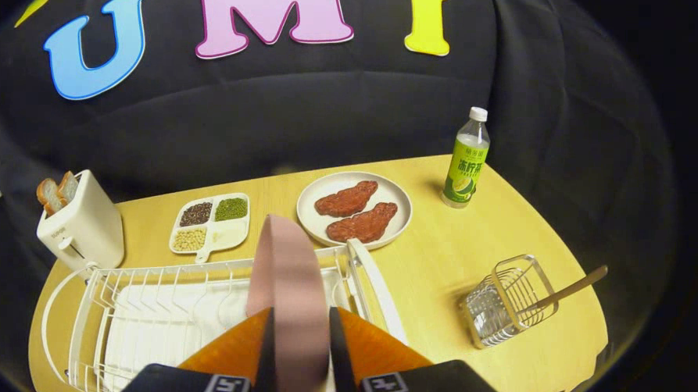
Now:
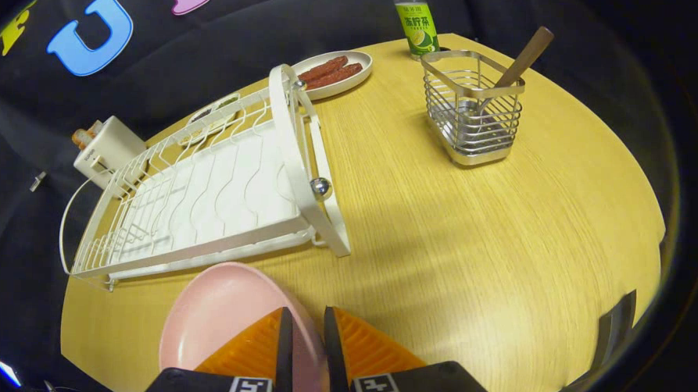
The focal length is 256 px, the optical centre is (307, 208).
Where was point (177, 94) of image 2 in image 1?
[166, 162]
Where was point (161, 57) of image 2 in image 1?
[162, 110]
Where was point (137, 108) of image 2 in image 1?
[116, 163]
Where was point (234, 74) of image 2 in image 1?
[240, 160]
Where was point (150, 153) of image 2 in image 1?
[141, 270]
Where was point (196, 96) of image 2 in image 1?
[189, 173]
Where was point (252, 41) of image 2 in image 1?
[270, 124]
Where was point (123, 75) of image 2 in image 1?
[112, 116]
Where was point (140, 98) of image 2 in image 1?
[123, 153]
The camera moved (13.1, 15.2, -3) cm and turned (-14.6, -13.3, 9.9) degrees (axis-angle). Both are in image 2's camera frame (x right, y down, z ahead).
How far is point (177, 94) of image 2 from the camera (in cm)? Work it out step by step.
In image 1: (166, 162)
Lens distortion: too large to triangulate
Estimated depth ~ 58.8 cm
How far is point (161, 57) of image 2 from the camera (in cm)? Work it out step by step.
In image 1: (162, 110)
Lens distortion: too large to triangulate
Estimated depth ~ 47.9 cm
